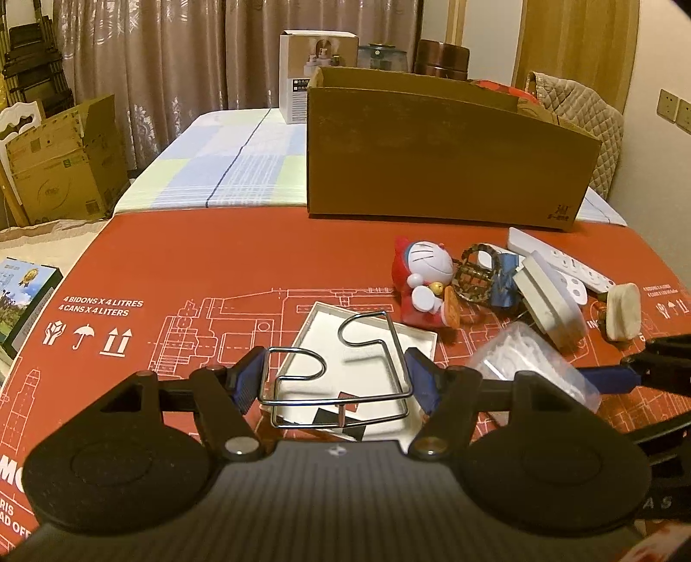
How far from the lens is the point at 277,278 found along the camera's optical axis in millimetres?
253

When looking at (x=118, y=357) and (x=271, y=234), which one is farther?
(x=271, y=234)

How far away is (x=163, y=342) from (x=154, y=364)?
1.9cm

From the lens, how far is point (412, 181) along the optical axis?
297 mm

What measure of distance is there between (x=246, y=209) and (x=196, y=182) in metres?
0.104

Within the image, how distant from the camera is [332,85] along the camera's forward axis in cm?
41.0

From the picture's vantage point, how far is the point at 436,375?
112mm

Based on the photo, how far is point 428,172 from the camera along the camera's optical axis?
0.951 feet

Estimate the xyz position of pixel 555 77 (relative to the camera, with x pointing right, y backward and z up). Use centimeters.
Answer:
(58.8, -59.7, 53.3)

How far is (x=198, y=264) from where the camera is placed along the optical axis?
0.854 ft

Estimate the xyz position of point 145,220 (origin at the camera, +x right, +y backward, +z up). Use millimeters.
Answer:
(-216, -315, 62)

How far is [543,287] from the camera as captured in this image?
0.607ft

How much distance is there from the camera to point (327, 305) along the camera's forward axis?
0.736ft

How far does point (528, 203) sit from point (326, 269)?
0.243 metres

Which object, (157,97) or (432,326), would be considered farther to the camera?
(157,97)

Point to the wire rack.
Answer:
(338,400)

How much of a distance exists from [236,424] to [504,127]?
12.32 inches

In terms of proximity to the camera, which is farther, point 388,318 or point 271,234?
point 271,234
